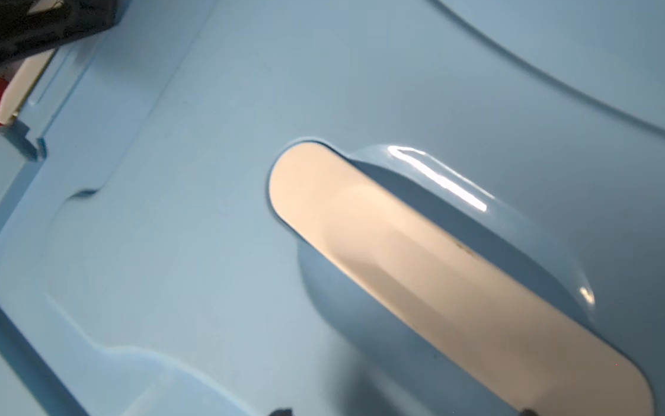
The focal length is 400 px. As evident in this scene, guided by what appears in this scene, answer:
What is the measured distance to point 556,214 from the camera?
0.091 metres

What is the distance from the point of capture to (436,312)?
99mm

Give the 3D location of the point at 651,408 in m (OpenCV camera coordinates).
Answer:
(0.072, 0.042, 0.079)

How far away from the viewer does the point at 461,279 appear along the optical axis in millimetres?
98

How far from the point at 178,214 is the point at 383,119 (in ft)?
0.233

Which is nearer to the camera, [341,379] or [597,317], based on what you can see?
[597,317]

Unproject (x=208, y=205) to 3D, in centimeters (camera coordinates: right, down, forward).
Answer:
(-3.6, -0.1, 13.2)

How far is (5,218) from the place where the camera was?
0.558 feet

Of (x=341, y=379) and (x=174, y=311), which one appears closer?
(x=341, y=379)

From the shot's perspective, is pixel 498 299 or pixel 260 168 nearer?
pixel 498 299

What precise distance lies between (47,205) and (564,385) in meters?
0.176

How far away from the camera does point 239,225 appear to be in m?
0.127

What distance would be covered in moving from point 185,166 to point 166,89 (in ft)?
0.091

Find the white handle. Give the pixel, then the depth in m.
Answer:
(459, 301), 0.097 m

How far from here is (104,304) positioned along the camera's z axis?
0.144m

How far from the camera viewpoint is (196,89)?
141 mm

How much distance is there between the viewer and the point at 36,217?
0.164 metres

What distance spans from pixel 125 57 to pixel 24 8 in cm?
3.2
